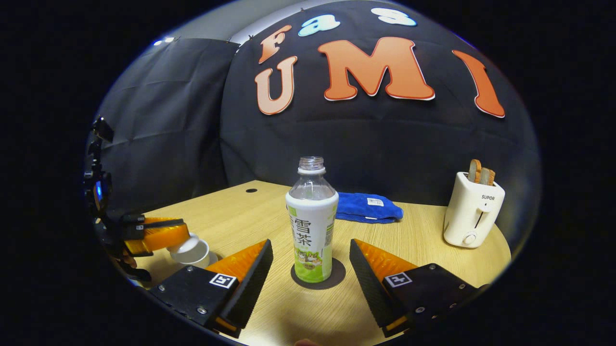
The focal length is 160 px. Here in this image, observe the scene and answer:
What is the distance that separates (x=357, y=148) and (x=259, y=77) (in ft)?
1.90

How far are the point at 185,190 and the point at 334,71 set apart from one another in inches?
37.64

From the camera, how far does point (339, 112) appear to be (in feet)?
1.31

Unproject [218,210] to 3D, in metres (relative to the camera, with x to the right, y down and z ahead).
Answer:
(-0.285, 0.116, 0.414)

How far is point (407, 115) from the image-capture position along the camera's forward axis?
0.29 m

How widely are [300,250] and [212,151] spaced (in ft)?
2.91

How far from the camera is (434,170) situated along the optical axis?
30.1 cm

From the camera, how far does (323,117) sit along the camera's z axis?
43.7 centimetres

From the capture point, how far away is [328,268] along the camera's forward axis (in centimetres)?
16.2

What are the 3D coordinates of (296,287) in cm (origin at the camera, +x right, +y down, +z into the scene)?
(-1.8, 17.1, 16.2)

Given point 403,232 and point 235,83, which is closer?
point 403,232

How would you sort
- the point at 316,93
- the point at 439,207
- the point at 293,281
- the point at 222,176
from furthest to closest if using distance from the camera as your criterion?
the point at 222,176, the point at 316,93, the point at 439,207, the point at 293,281

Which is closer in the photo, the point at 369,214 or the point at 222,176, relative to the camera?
the point at 369,214

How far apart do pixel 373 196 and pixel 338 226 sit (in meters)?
0.16

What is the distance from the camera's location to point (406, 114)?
0.971 ft

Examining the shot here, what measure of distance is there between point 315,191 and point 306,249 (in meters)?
0.07

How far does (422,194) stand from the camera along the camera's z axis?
1.134 feet

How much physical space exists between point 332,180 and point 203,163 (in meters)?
0.74

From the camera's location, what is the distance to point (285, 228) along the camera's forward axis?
12.57 inches

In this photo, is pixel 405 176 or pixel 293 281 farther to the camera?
pixel 405 176

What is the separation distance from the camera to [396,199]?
0.40m

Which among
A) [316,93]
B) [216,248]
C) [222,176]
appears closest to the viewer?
[216,248]

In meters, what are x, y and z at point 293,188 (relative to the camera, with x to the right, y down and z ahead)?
(-0.014, 0.011, 0.137)
